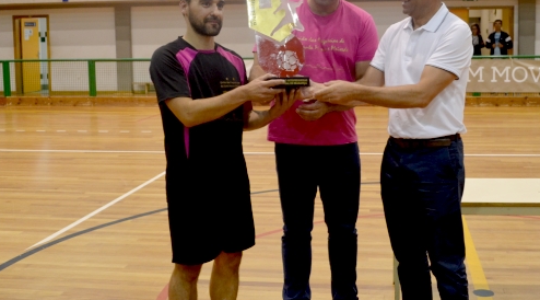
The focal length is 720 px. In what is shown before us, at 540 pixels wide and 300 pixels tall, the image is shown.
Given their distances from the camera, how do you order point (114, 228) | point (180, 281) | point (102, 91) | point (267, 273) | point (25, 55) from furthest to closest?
point (25, 55), point (102, 91), point (114, 228), point (267, 273), point (180, 281)

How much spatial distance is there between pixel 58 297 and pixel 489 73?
1231 centimetres

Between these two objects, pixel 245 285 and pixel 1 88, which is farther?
pixel 1 88

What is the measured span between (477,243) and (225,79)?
295 cm

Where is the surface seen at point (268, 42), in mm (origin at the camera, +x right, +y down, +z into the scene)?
(-7, -458, 3065)

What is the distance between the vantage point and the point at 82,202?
22.7 feet

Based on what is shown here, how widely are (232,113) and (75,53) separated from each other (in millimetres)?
17448

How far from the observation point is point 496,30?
16.6 metres

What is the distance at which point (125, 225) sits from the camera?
19.8ft

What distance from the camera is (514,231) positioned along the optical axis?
562 cm

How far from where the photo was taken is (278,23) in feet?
10.2

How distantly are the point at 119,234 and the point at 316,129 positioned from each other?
271 centimetres

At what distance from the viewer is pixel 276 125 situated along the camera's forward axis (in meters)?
3.65

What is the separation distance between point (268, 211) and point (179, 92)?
3.60 metres

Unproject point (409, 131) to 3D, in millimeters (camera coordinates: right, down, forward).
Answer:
(611, -79, 3140)

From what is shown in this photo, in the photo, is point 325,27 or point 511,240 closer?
point 325,27

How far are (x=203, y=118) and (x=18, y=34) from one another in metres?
18.8

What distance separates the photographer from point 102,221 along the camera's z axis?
6.16 meters

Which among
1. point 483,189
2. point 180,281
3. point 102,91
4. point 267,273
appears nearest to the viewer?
point 180,281

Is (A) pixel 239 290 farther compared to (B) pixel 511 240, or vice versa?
(B) pixel 511 240

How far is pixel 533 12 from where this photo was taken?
58.5 ft

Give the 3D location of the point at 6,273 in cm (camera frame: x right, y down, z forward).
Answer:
(-177, 83, 483)

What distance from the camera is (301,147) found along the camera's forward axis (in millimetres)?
3612
